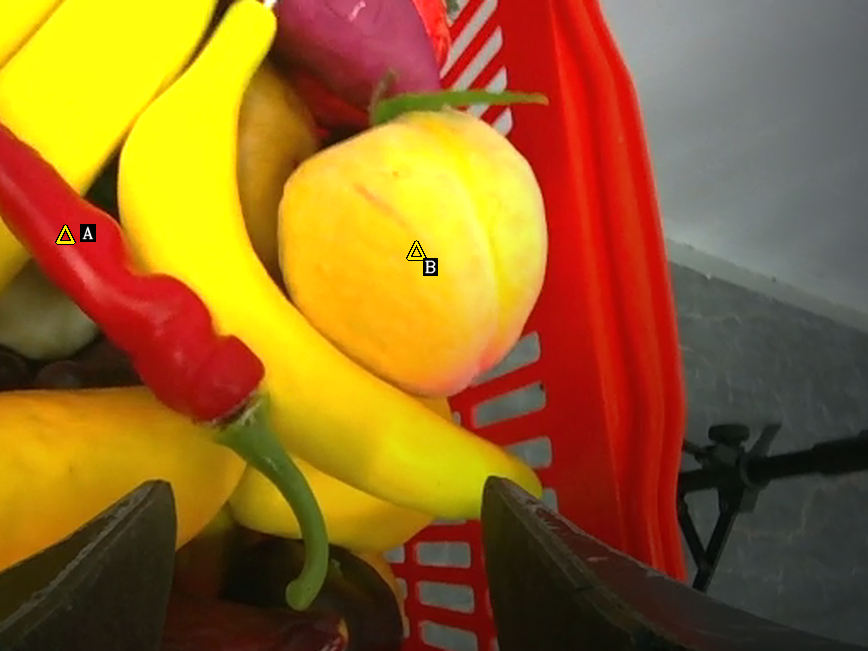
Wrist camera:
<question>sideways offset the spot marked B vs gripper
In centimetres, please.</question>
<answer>2.3 cm to the right</answer>
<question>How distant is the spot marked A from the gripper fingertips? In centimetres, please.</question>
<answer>8.3 cm</answer>
